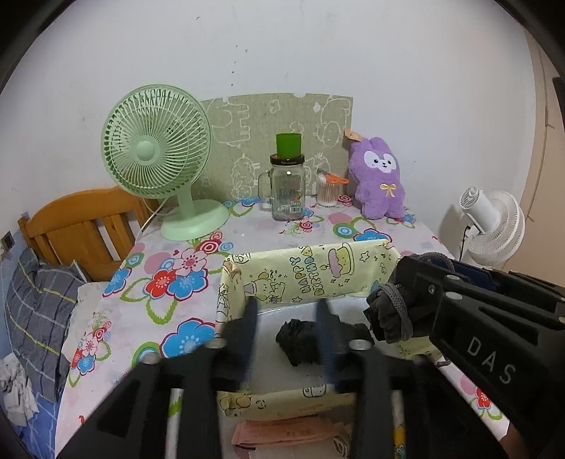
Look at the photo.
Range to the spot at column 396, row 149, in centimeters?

52.7 cm

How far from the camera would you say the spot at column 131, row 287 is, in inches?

12.4 in

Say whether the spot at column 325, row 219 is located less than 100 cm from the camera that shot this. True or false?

true

